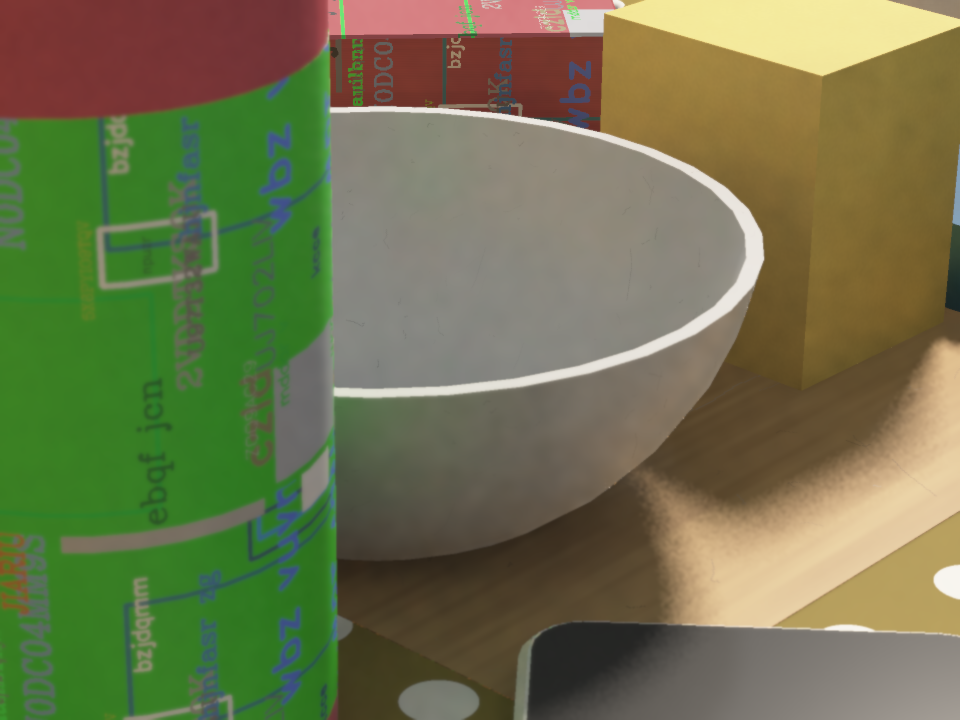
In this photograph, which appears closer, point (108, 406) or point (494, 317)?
point (108, 406)

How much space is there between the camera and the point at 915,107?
1.707 ft

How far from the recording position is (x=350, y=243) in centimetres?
52.2

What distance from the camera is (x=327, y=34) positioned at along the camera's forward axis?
1.145ft

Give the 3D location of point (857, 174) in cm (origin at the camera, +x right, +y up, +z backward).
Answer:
(7.3, 3.6, -51.3)

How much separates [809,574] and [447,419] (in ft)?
0.27

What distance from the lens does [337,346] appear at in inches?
20.30

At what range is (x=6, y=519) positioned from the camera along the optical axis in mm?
343

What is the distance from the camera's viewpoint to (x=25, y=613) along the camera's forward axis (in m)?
0.35

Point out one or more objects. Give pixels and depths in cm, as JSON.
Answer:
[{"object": "box", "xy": [471, 56], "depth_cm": 63.9}]

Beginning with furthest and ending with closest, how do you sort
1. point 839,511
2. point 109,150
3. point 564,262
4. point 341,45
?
1. point 341,45
2. point 564,262
3. point 839,511
4. point 109,150

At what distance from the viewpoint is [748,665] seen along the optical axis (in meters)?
0.41

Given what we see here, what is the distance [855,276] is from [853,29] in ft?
0.16

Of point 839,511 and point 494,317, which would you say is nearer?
point 839,511

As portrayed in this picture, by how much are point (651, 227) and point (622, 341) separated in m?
0.02

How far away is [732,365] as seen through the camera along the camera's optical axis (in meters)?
0.53

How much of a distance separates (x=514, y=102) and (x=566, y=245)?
0.14 m

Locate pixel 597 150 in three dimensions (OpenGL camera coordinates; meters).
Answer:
(0.022, 0.040, -0.509)
